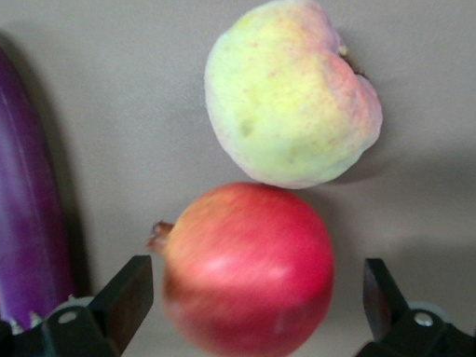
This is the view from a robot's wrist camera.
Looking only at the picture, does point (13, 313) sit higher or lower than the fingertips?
lower
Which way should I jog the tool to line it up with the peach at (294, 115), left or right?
right
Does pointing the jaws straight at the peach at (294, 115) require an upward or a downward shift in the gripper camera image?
up
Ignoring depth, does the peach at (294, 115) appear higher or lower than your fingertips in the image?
higher
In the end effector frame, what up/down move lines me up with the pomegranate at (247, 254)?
up 1.7 centimetres
